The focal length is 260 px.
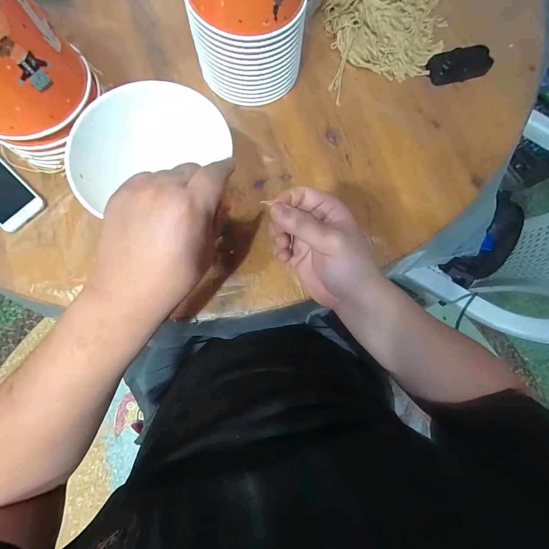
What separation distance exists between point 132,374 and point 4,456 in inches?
11.10

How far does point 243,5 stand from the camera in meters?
0.302

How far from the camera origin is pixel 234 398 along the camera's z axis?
0.283 m

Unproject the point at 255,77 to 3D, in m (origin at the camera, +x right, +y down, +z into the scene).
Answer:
(-0.028, -0.294, 0.388)

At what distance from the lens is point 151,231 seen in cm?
19.0

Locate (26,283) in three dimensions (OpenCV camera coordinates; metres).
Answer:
(-0.343, 0.012, 0.360)

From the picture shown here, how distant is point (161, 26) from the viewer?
44.6cm

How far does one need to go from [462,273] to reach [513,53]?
502 mm

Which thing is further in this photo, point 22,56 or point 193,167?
point 22,56

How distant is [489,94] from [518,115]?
0.058 meters

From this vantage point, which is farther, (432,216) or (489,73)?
(489,73)

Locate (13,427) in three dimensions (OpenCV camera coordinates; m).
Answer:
(-0.208, 0.122, 0.207)

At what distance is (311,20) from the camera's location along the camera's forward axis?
1.501ft

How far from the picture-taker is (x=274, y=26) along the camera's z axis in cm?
32.2

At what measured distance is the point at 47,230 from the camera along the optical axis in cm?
37.8

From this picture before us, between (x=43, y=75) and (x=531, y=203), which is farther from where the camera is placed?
(x=531, y=203)

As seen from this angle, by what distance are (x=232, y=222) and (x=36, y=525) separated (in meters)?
0.380

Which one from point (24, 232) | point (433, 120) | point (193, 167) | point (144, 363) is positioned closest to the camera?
point (193, 167)

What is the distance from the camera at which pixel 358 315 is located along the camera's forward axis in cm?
28.2

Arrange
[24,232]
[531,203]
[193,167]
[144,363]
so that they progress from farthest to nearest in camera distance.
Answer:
[531,203] > [144,363] > [24,232] > [193,167]

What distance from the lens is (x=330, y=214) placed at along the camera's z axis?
256 mm

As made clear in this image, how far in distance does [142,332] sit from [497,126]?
0.590 meters

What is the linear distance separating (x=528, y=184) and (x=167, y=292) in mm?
1664
